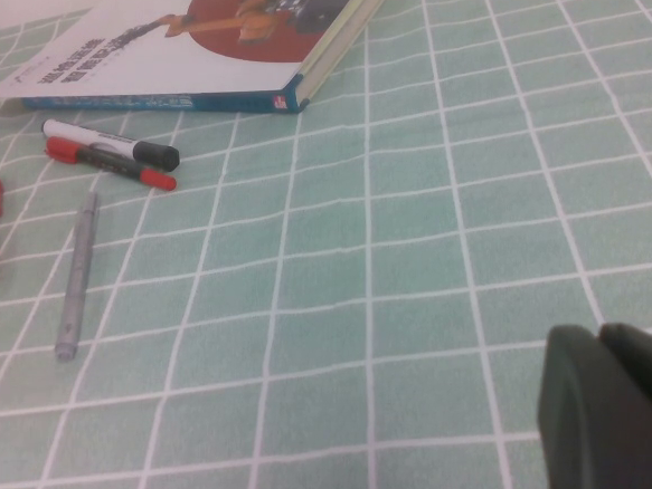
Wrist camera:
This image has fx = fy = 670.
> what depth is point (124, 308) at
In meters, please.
Approximately 0.355 m
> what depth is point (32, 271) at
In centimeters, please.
Approximately 40.1 cm
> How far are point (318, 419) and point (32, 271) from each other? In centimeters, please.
Approximately 21.8 cm
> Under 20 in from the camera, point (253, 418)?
Yep
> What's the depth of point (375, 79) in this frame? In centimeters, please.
Approximately 47.6 cm
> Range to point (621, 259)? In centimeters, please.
Approximately 30.0 cm
